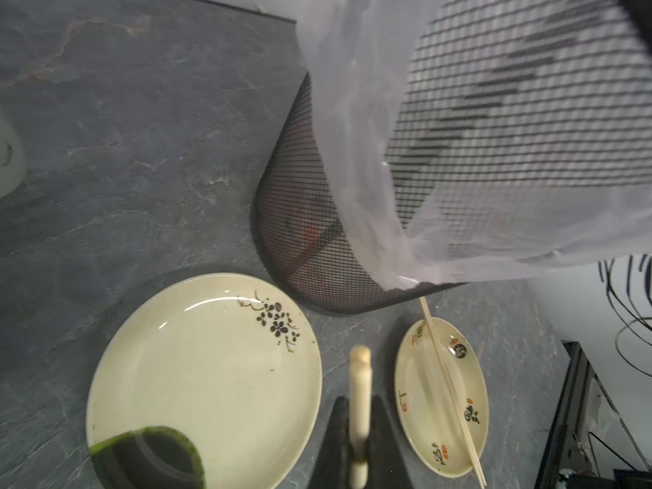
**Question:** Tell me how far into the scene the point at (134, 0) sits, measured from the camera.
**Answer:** 323 mm or so.

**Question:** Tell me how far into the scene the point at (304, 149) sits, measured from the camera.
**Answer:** 184 mm or so.

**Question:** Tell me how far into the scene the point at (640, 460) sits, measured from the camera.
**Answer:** 507 mm or so.

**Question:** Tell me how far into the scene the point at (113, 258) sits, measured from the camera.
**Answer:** 229 mm or so.

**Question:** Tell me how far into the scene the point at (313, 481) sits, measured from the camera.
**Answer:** 62 mm or so.

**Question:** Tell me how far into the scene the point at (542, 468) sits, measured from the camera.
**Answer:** 371 mm or so.

